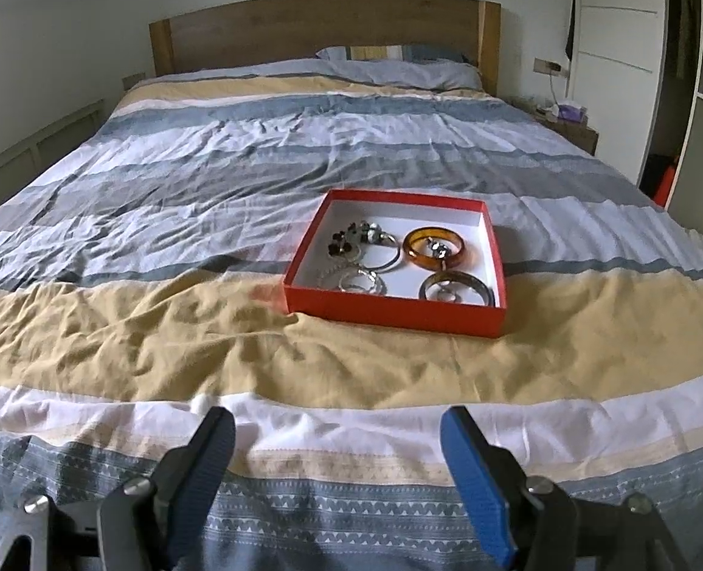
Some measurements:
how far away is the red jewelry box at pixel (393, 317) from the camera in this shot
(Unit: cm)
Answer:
33.1 cm
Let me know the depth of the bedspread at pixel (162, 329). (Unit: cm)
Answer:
32.2 cm
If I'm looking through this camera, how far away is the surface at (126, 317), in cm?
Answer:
34.4 cm
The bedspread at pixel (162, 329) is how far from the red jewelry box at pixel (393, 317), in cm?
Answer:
21.8 cm
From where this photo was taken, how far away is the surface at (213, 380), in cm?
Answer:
28.2 cm
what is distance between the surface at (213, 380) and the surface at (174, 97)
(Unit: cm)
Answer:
151.0 cm
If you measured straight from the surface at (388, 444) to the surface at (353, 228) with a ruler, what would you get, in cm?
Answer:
29.7 cm
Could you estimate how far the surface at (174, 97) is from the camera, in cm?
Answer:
132.2 cm
